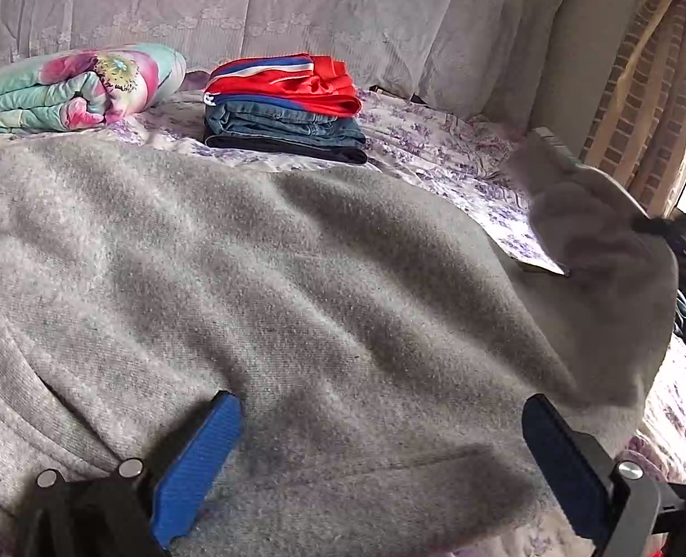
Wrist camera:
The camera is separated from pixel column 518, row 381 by 4.8 inches.
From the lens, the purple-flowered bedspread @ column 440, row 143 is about 30.6 inches away.
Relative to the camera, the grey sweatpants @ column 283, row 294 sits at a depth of 5.2 inches.
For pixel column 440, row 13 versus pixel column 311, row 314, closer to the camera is pixel column 311, row 314.
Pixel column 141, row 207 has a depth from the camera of 5.0 inches.
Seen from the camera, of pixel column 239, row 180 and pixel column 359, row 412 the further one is pixel column 239, row 180.
